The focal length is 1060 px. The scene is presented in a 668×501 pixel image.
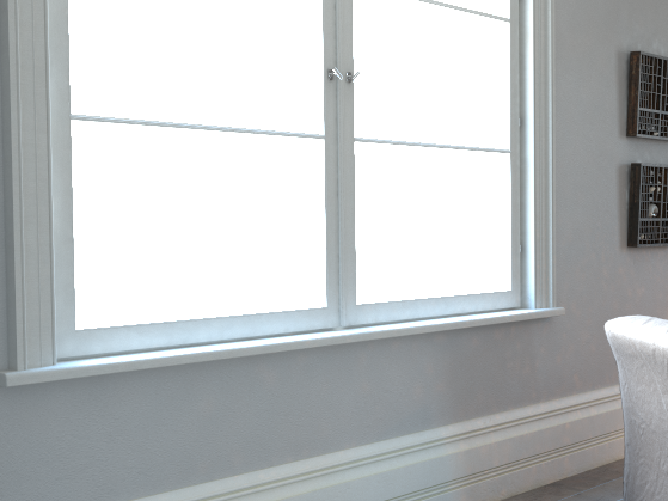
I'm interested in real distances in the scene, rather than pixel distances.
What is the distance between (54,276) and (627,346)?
202 cm

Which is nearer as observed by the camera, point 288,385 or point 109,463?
point 109,463

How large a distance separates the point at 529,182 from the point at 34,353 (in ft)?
7.98

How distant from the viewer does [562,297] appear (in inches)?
187

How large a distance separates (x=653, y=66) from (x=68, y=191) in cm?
327

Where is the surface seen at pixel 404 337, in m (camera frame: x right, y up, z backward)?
(0.27, -0.33, -3.98)

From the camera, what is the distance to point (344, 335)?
12.0ft

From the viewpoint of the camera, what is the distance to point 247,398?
3.43m

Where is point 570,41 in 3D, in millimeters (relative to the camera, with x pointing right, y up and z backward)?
(1077, 951, -4785)

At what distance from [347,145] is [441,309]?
816 mm

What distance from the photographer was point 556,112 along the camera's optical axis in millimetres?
4705

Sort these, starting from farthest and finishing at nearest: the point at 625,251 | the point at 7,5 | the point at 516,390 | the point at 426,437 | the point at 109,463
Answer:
1. the point at 625,251
2. the point at 516,390
3. the point at 426,437
4. the point at 109,463
5. the point at 7,5

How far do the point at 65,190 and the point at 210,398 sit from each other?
792mm

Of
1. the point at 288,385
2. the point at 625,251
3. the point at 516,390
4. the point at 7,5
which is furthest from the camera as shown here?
the point at 625,251

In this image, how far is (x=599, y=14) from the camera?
195 inches

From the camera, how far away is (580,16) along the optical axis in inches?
191

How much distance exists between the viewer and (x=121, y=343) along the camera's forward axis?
10.3ft

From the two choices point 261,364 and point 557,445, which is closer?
point 261,364

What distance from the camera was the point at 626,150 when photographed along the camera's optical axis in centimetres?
516

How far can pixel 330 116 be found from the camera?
12.3 feet

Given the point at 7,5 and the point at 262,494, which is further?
the point at 262,494

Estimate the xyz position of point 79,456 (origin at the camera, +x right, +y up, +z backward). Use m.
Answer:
(-0.71, -0.57, -2.99)

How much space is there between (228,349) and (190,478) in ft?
1.35
